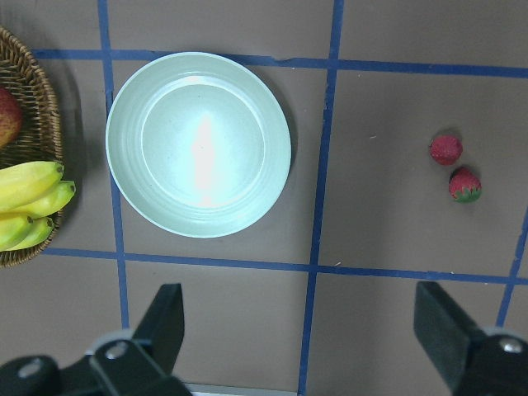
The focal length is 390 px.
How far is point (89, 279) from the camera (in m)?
0.50
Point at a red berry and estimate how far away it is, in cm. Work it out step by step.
Location: (446, 148)
Edge pixels: (432, 143), (460, 156)
Span in the image = sqrt((460 - 432)^2 + (156 - 143)^2) = 31 px
Physical span: about 3.0 cm
Distance from the camera = focal length * physical span / span in the image = 390 * 3.0 / 31 = 37.7 cm
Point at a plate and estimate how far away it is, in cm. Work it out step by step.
Location: (199, 148)
Edge pixels: (198, 53), (198, 237)
Span in the image = 237 - 53 = 184 px
Physical span: about 19.9 cm
Distance from the camera = focal length * physical span / span in the image = 390 * 19.9 / 184 = 42.2 cm
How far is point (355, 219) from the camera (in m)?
0.45
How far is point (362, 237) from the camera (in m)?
0.46
